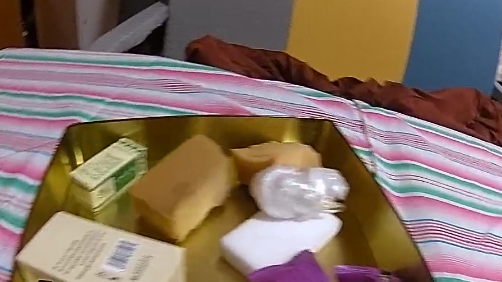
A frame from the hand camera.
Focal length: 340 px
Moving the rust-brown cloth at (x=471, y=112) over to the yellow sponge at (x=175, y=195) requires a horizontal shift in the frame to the left.
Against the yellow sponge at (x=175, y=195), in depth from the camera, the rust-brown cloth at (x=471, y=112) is farther.
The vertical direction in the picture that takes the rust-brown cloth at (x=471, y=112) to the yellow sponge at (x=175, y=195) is down.
